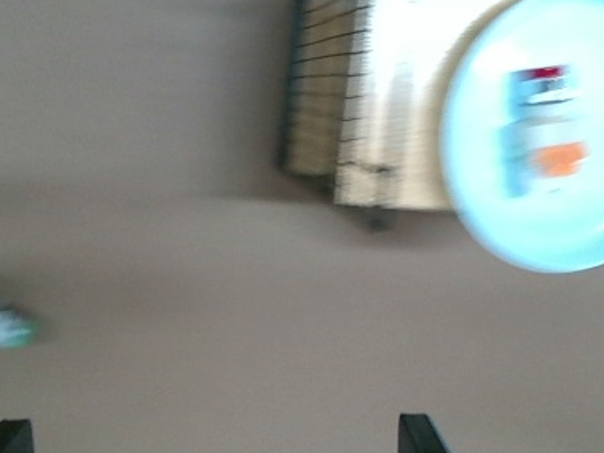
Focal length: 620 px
Is the separation between point (x=228, y=136) and the camera under 120cm?
Options: Yes | No
Yes
Please report the distance between the lens and point (x=172, y=27).
Options: 24.5cm | 49.9cm | 12.0cm
49.9cm
In this picture, how far from the camera is point (x=445, y=152)?
Options: 38.0cm | 18.8cm
38.0cm
What's the z-distance of point (x=338, y=212) from the camera?
Options: 27.1cm | 12.9cm | 57.2cm | 120.5cm
57.2cm
What's the straight distance from point (x=445, y=152) over to point (x=96, y=235)?
Options: 43.8cm | 30.5cm | 21.2cm | 14.8cm
30.5cm
Point (x=96, y=235) is how far from the camera?
Options: 112.0cm | 239.7cm | 513.1cm | 52.3cm
52.3cm
